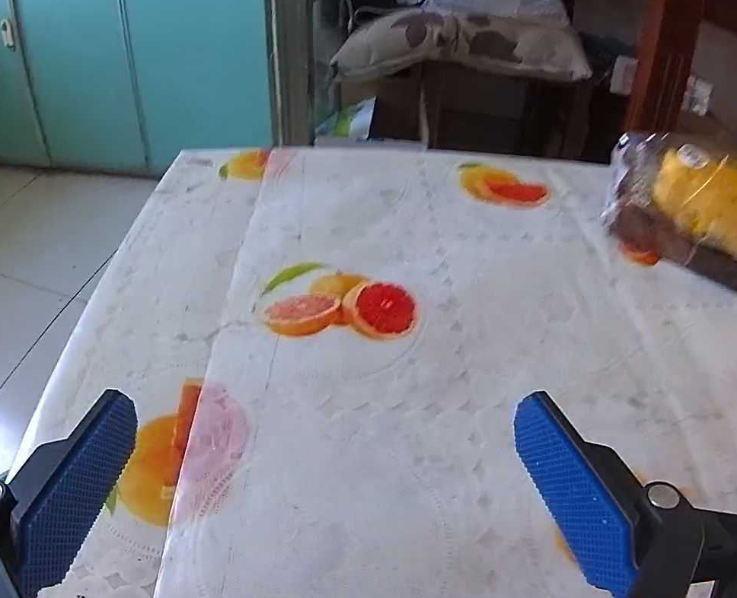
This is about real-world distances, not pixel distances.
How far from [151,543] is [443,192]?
0.278 meters

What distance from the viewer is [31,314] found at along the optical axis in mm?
798

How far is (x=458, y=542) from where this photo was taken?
15.2 cm

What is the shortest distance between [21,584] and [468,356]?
19.7cm

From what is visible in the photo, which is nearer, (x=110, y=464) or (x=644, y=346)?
(x=110, y=464)

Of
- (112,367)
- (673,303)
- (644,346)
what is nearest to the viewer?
(112,367)

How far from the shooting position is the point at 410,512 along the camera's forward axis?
0.527 ft

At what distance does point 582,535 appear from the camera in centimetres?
7.8

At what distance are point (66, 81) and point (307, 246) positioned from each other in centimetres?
121.3

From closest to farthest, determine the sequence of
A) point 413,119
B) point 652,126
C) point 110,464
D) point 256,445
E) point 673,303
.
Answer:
point 110,464, point 256,445, point 673,303, point 652,126, point 413,119

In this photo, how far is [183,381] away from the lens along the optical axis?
198 millimetres

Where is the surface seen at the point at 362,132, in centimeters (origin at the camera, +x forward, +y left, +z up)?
(79.7, 0.8, 29.6)

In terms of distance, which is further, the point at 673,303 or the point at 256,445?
the point at 673,303

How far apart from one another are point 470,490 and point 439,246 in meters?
0.151

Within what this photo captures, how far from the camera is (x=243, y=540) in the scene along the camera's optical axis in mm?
148

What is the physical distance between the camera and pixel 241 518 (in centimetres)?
15.5

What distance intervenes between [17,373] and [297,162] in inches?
29.10

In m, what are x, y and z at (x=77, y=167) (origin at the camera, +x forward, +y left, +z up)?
(1.202, 0.894, 0.397)

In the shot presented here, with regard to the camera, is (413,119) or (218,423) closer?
(218,423)

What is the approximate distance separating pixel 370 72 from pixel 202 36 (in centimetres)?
40.2

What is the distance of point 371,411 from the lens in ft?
0.633

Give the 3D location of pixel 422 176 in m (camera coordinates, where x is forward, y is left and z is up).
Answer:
(0.336, -0.040, 0.090)

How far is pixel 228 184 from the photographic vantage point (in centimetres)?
31.8
